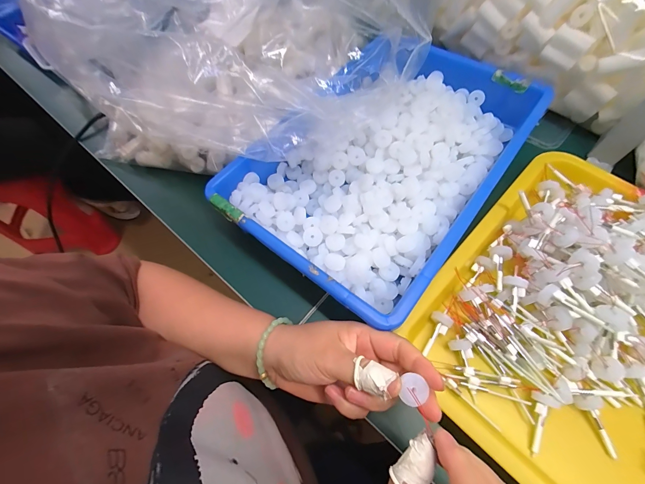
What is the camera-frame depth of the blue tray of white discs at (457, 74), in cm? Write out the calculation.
Edge pixels: (540, 82), (362, 320)
True span across the line of sight ≈ 36.0 cm
Apparent span = √((540 - 362)² + (320 - 82)²) = 297 px
Focal length ≈ 290 px
Depth = focal length × true span / apparent span = 290 × 36.0 / 297 = 35.2 cm
